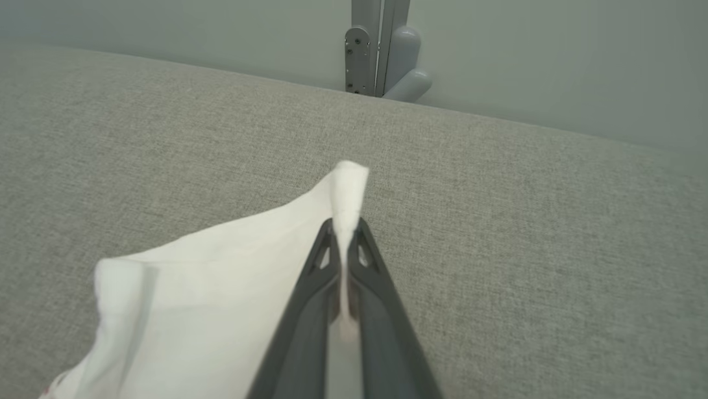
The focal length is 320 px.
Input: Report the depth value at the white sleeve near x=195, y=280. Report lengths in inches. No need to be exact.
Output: About 5 in
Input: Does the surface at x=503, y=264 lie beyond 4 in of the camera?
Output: Yes
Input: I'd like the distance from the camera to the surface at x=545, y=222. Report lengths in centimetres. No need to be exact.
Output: About 17 cm
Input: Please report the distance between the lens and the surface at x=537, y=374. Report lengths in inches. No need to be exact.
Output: About 5 in
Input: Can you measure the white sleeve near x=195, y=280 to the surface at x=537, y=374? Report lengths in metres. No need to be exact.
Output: About 0.15 m
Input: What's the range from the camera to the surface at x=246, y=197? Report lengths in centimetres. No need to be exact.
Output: About 16 cm
